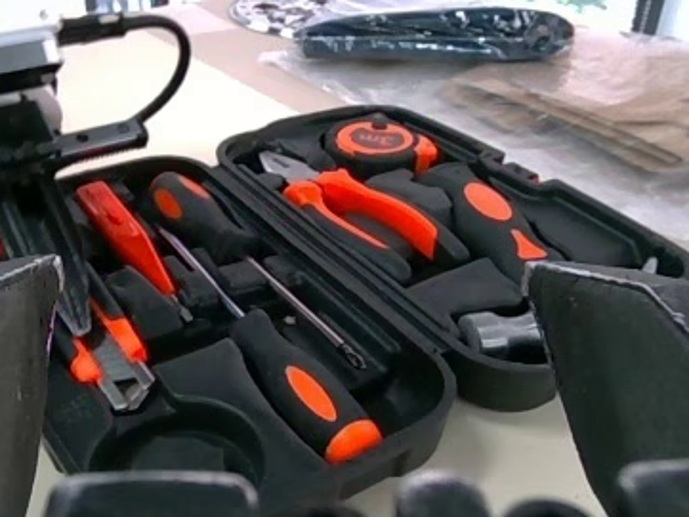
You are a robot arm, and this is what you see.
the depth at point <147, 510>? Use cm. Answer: Looks like 5 cm.
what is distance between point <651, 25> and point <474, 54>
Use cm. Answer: They're about 42 cm apart.
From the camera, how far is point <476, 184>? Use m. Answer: Approximately 0.41 m.
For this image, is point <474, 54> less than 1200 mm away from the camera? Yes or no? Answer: yes
